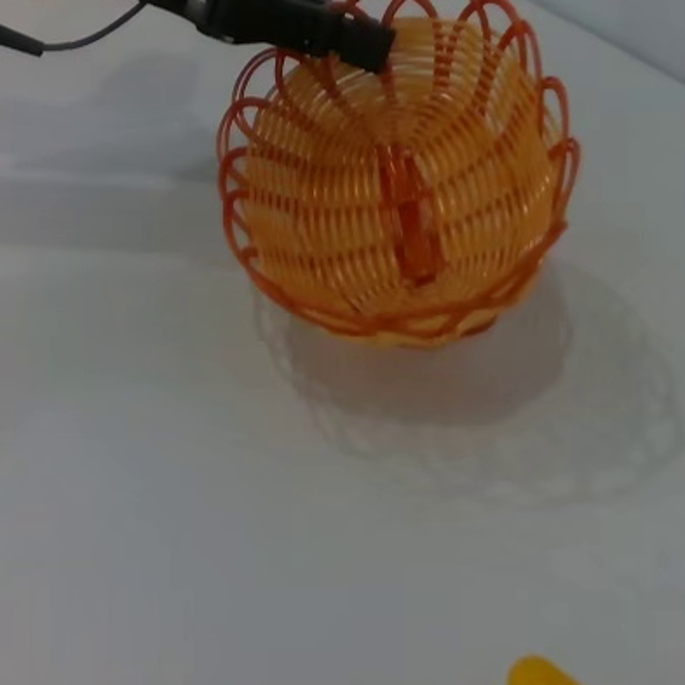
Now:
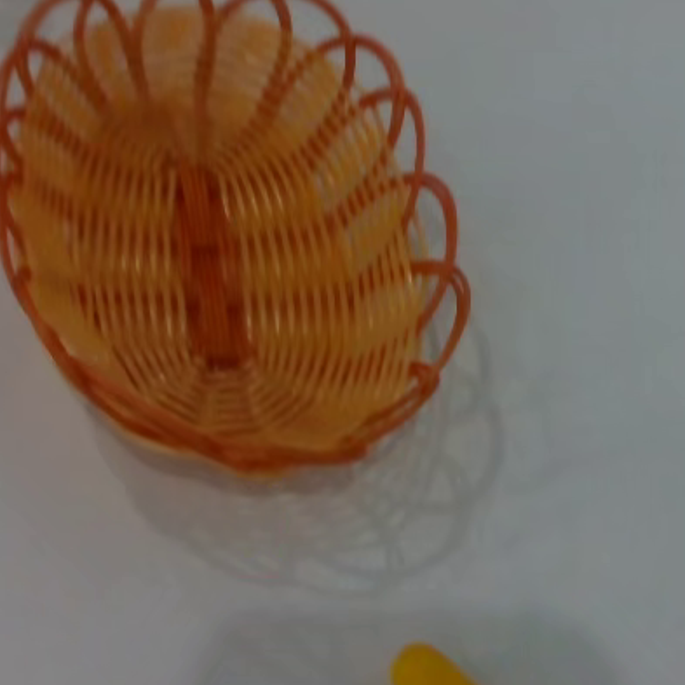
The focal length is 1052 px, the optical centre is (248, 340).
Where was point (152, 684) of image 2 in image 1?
[286, 683]
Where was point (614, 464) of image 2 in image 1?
out of view
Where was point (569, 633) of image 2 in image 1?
out of view
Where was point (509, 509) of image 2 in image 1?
[626, 568]
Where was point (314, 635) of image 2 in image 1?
[435, 656]
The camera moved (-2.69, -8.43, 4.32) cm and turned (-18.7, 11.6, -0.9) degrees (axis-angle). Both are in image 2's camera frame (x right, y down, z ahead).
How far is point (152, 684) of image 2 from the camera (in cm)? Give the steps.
Same point in image 1: (286, 683)
Lens distortion: small
Corrected for the turn = (286, 683) rotated by (18.7, -11.6, 0.9) degrees = (70, 328)
Disparity in y = 328 - 684 = -356 px
Pixels from centre = 328 - 340 = -12 px
Depth = (focal length · move down - pixels from centre · move ahead) / disparity = (1052 · (-8.43) - (-12) · 4.32) / (-356) = (-8868.36 - (-51.84)) / (-356) = -8816.52 / (-356) = 24.8 cm
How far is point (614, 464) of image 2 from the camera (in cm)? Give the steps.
Same point in image 1: out of view, so can't triangulate
Depth ≈ 30.2 cm
